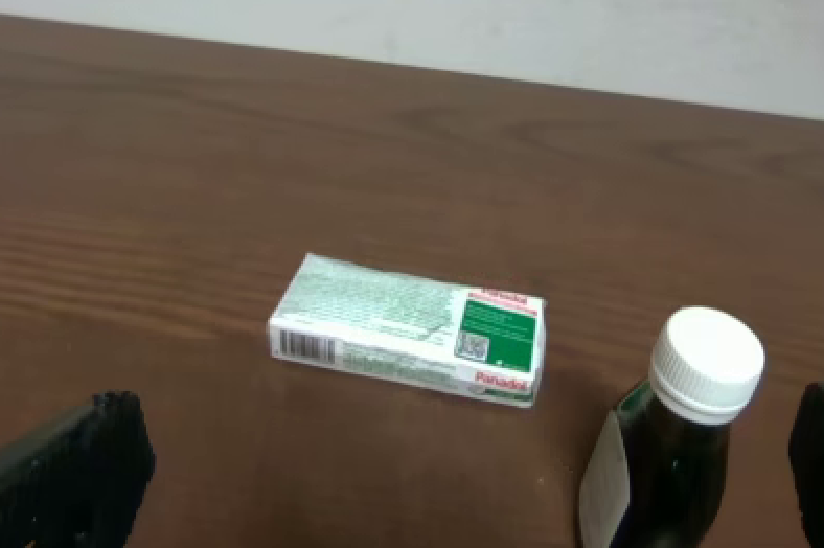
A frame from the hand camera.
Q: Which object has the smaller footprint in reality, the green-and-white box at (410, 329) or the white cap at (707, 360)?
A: white cap
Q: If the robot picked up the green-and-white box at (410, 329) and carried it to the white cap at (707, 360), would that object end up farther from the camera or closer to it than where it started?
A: closer
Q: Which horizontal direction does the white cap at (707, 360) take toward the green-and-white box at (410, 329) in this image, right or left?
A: left
